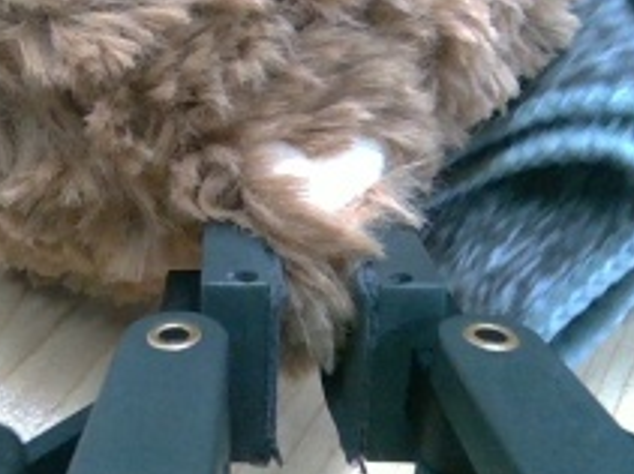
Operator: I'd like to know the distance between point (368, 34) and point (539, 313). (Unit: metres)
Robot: Best guess: 0.064 m.
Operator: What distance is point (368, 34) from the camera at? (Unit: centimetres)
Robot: It's roughly 8.8 cm from the lens.
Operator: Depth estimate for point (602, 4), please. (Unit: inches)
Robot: Maybe 4.9 in.
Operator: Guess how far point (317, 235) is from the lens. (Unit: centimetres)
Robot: Its depth is about 8.8 cm.
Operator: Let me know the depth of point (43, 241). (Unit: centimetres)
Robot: Point (43, 241) sits about 9.5 cm away.
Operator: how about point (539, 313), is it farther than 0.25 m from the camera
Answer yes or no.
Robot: no
